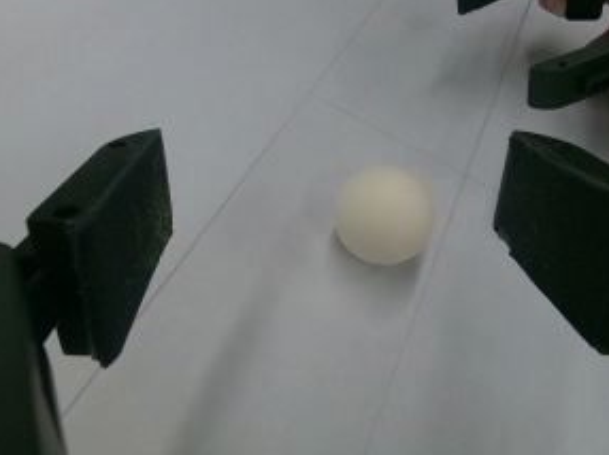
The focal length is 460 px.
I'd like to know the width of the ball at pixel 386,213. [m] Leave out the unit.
0.038
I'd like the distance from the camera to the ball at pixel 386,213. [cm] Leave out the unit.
17.0
